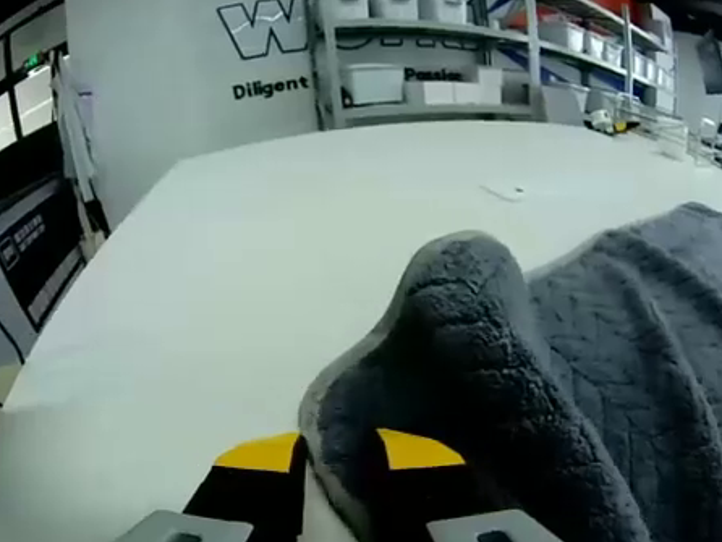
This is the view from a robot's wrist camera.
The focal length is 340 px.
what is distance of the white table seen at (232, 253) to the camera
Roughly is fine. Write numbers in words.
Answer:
Twenty-seven centimetres
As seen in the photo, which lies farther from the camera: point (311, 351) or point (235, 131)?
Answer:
Point (235, 131)
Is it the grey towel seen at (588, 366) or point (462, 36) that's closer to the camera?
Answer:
The grey towel seen at (588, 366)
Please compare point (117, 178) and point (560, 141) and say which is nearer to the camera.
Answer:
Point (560, 141)
